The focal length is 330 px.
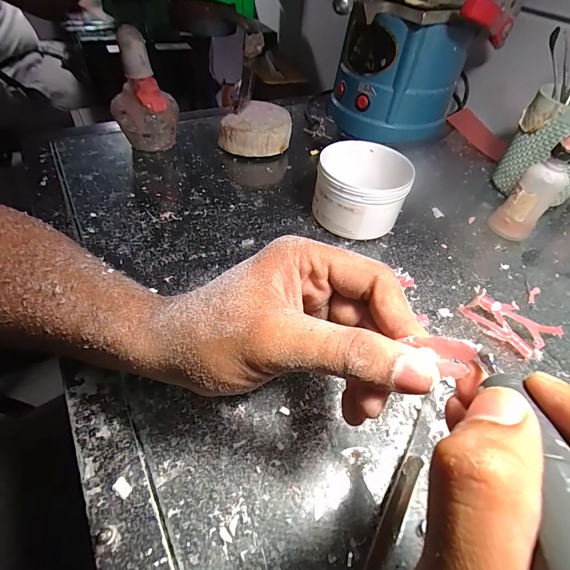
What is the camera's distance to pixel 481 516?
69 millimetres

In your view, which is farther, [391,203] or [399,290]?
[391,203]

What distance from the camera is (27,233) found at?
220 millimetres

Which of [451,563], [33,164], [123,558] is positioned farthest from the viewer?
[33,164]

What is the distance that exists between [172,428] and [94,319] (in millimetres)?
83

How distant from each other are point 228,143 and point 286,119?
0.081 meters

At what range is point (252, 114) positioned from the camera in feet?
1.385

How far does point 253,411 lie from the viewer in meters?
0.215

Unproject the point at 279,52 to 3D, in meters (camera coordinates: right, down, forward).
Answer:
(-0.015, -0.642, 0.910)

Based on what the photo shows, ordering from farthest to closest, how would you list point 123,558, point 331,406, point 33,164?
1. point 33,164
2. point 331,406
3. point 123,558

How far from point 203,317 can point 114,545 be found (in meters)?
0.129

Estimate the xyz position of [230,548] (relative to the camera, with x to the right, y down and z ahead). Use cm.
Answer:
(-2.8, 13.5, 16.9)

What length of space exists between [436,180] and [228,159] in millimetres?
271

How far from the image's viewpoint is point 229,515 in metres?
0.178

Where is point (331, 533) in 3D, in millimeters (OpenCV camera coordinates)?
(25, 134, 177)

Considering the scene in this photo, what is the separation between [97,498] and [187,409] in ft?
0.206

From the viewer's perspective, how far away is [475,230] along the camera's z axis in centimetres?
36.4

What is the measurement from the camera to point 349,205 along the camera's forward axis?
305 mm

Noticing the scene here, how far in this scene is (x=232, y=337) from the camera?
5.38 inches

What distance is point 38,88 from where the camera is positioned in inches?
42.85

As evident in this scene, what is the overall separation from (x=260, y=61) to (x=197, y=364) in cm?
101.7

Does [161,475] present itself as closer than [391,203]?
Yes

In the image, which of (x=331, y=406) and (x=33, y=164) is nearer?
(x=331, y=406)
